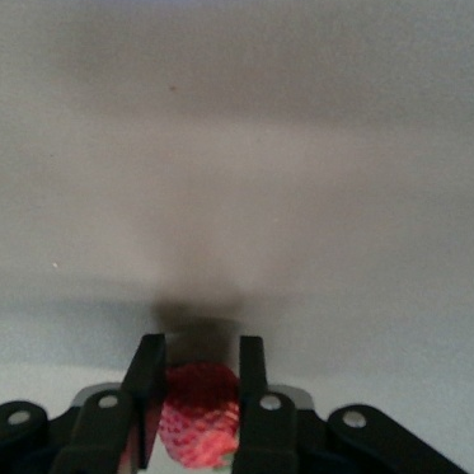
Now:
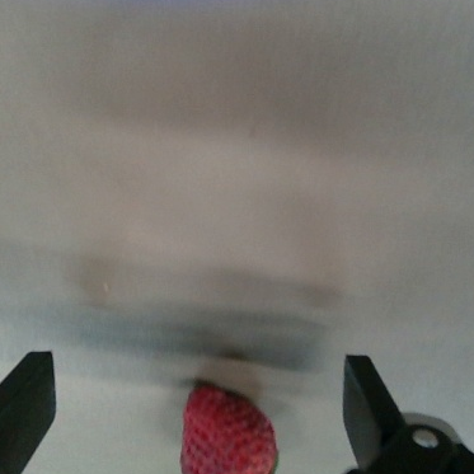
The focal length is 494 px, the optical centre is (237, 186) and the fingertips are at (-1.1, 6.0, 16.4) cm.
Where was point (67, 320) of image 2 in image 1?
[54, 314]
